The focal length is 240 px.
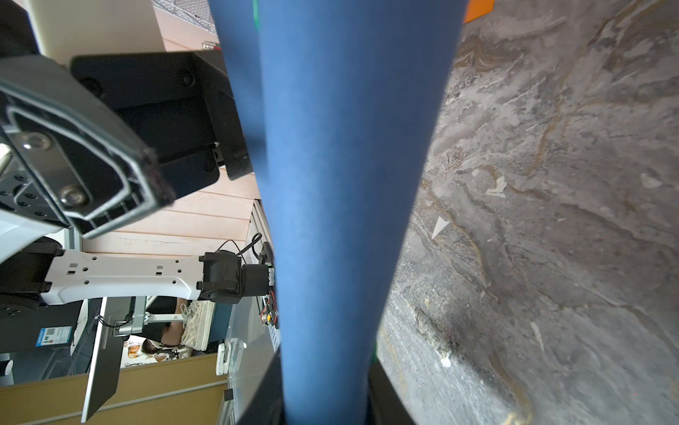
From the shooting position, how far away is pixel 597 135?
122mm

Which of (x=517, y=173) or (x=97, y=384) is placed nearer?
(x=517, y=173)

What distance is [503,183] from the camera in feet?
0.52

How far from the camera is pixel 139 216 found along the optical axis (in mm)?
91

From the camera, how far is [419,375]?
0.20 meters

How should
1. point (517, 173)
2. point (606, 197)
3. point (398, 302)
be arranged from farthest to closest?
point (398, 302) > point (517, 173) > point (606, 197)

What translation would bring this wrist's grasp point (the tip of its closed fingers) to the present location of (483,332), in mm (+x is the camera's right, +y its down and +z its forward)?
(105, 26, 63)

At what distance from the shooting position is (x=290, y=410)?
0.197 ft

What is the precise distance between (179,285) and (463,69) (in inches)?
18.23

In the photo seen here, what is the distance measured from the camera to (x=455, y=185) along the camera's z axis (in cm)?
18.7

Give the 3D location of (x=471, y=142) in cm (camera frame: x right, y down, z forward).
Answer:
(11.0, -4.7, 17.9)

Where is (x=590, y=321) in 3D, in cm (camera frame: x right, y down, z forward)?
(13.2, 5.2, 11.8)

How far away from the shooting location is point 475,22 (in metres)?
0.19

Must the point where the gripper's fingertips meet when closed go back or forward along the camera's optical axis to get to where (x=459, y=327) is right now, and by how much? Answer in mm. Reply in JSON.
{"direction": "forward", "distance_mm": 77}

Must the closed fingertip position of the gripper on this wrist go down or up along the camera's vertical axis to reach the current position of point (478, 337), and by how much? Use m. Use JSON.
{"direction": "down", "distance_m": 0.031}

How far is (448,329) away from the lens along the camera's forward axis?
0.589 feet

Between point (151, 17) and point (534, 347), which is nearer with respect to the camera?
point (151, 17)

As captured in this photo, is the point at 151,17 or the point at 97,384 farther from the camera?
the point at 97,384

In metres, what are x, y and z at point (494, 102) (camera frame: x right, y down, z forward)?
(0.119, -0.070, 0.167)

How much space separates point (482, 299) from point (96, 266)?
0.48m

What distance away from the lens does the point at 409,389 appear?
204 mm

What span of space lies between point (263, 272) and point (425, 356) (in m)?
0.36

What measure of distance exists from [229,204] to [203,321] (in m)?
0.40

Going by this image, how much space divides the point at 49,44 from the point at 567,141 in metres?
0.25

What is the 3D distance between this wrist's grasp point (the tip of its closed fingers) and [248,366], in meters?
0.68

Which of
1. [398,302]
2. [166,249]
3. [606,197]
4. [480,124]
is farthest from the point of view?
[166,249]
